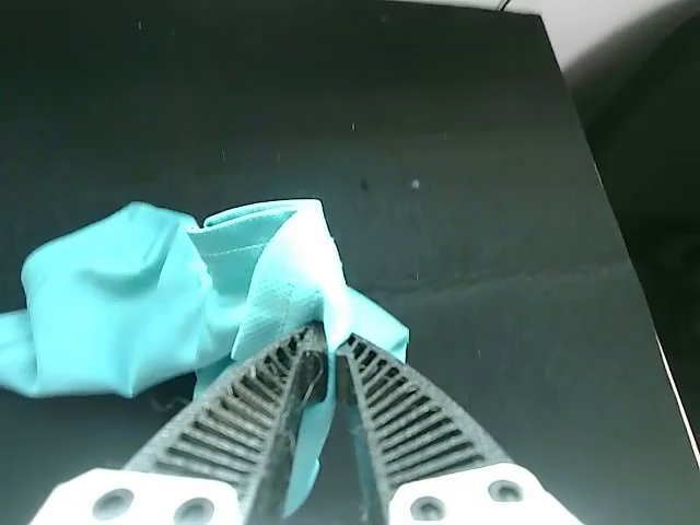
Using depth, how far is the spot at [509, 140] from the spot at [646, 435]? I need it in centimeters. Round it. Answer in JSON.
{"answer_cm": 29}
Give me the range from the camera to the spot at [677, 456]. I need it in centimeters. Round it. Answer in JSON.
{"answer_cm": 42}
What's the distance to the spot at [279, 72] from the camera position? I need it in centimeters. Round it. Answer in JSON.
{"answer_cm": 43}
Which lies at a shorter distance from the camera: the spot at [257, 164] or the spot at [674, 269]? Answer in JSON.
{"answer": "spot at [257, 164]"}
how far away is the spot at [287, 85] from the camera in this shot
I need it in centimeters. Round it. Answer in JSON.
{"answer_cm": 43}
